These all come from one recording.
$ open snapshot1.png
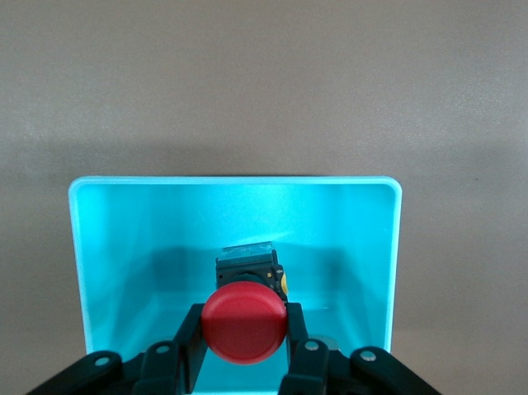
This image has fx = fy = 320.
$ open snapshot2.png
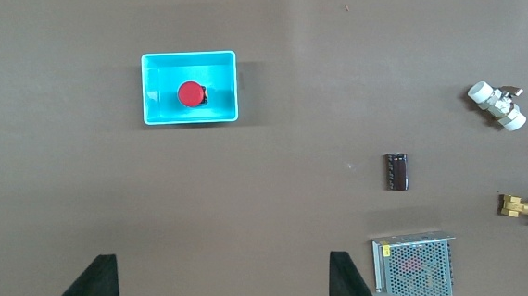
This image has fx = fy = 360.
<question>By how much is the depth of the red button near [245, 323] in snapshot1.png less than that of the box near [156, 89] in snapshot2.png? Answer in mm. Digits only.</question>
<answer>474</answer>
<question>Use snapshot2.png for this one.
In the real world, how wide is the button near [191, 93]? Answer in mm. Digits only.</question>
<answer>42</answer>
